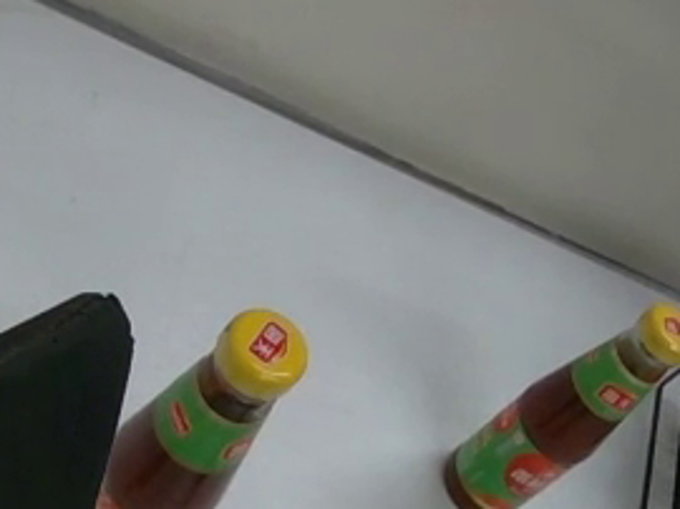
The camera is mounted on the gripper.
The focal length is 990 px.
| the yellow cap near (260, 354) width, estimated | 3.0 cm |
